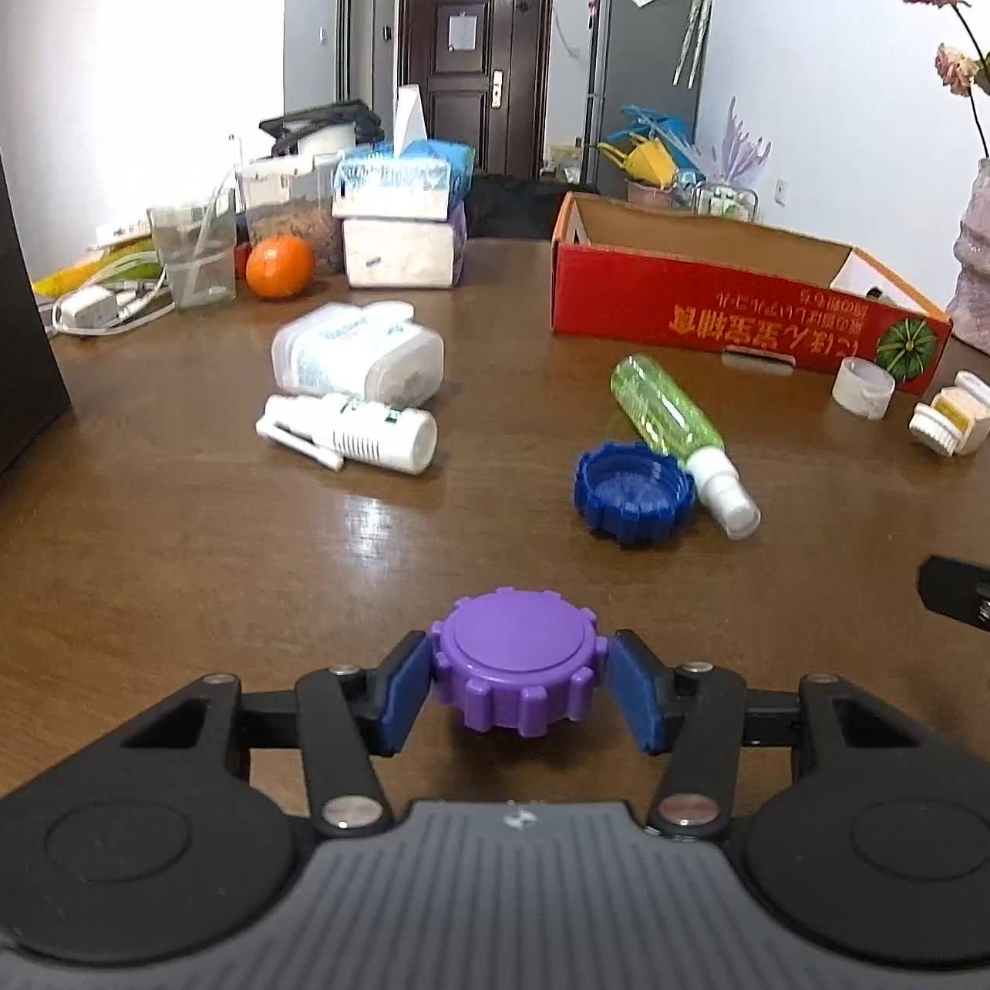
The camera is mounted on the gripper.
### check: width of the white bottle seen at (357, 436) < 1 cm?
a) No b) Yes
a) No

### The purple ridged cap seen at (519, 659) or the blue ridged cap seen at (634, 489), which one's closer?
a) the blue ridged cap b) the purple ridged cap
b) the purple ridged cap

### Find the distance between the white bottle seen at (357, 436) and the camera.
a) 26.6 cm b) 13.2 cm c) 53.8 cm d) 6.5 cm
a) 26.6 cm

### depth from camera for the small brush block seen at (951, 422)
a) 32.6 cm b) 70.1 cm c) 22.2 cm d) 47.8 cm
a) 32.6 cm

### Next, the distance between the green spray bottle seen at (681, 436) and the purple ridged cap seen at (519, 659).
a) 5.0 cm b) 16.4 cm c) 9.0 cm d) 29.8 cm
b) 16.4 cm

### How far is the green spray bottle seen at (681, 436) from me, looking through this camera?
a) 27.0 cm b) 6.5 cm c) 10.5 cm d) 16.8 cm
a) 27.0 cm

